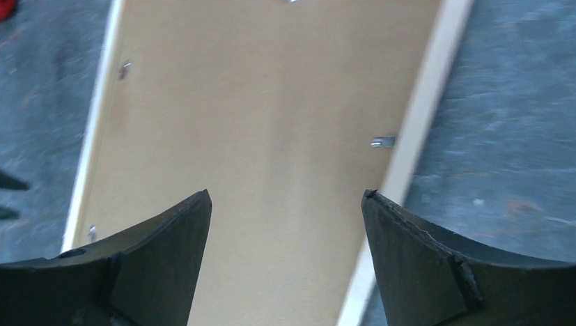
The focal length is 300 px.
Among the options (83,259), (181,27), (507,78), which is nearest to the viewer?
(83,259)

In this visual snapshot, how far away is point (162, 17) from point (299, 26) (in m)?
0.160

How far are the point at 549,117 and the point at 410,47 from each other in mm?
98

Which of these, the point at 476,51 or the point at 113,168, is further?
the point at 113,168

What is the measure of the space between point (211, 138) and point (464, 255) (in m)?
0.251

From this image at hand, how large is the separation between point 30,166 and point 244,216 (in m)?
0.352

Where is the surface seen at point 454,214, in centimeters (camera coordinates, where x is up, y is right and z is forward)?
(-3.6, 11.6, 20.8)

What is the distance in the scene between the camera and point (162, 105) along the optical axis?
0.311m

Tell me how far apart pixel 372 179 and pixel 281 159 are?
79 mm

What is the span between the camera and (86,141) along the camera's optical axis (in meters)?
0.352

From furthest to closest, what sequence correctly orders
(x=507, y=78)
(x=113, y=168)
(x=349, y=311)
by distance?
(x=113, y=168), (x=349, y=311), (x=507, y=78)

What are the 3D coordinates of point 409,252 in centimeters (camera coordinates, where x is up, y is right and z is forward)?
(-2.7, 3.7, 9.1)

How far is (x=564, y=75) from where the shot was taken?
184 millimetres

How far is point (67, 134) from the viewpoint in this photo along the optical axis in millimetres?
384

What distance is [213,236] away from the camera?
0.289 m

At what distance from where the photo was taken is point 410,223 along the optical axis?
0.098 meters

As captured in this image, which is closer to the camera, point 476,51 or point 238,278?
point 476,51

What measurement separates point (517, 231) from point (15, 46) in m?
0.629

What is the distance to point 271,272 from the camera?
0.264 metres

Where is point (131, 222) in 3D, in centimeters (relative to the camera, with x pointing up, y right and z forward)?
(-6.4, -16.8, 32.4)

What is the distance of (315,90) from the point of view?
0.813 feet

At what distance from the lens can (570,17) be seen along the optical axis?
183 millimetres
